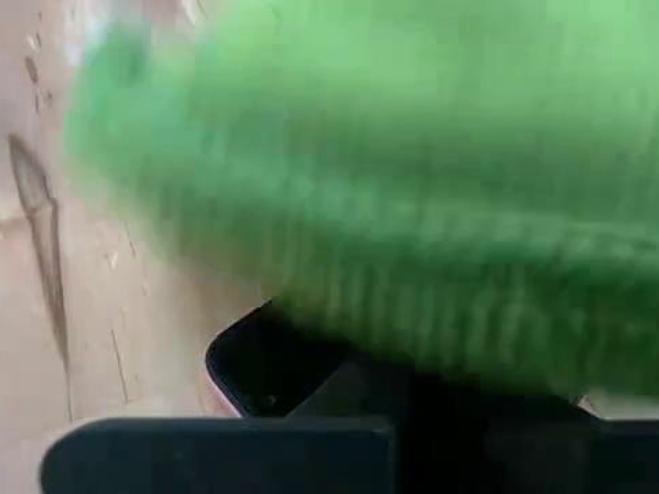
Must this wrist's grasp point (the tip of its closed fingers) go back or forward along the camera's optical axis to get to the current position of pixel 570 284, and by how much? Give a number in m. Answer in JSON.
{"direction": "back", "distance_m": 0.040}

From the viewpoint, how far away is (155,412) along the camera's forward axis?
96mm

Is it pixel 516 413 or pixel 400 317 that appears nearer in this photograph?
pixel 516 413

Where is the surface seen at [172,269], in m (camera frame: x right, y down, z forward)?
(-0.040, 0.006, 0.120)

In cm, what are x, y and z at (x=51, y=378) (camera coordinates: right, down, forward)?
(-5.7, 2.7, 9.8)

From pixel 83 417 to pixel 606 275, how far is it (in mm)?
102

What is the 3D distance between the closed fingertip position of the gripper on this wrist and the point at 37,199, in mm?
108

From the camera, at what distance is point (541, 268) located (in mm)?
69

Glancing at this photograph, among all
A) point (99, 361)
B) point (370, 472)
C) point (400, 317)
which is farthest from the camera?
point (99, 361)

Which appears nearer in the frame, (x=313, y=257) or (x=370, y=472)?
(x=370, y=472)

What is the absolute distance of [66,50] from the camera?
0.581 ft

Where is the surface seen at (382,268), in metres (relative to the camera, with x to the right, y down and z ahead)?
(0.010, 0.004, 0.078)

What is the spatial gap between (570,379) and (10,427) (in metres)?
0.104

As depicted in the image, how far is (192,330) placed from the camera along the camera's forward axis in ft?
0.362

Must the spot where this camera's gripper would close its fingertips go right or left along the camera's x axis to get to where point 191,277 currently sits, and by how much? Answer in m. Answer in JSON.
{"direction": "left", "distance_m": 0.057}

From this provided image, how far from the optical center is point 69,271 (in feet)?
0.379

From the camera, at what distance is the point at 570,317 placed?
69mm

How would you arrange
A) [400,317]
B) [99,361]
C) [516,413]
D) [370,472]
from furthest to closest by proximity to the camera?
[99,361] → [400,317] → [516,413] → [370,472]

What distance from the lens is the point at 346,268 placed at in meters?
0.081

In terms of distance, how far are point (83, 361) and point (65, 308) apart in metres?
0.015

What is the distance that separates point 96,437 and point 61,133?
138 millimetres

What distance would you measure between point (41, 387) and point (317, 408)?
2.66 inches

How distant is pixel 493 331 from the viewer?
7.2 centimetres

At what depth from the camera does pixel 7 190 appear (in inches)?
5.13

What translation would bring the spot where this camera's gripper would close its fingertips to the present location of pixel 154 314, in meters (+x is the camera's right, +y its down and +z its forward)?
(-0.063, -0.004, 0.003)

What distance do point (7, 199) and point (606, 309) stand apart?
14.6 cm

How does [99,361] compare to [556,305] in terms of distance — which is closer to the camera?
[556,305]
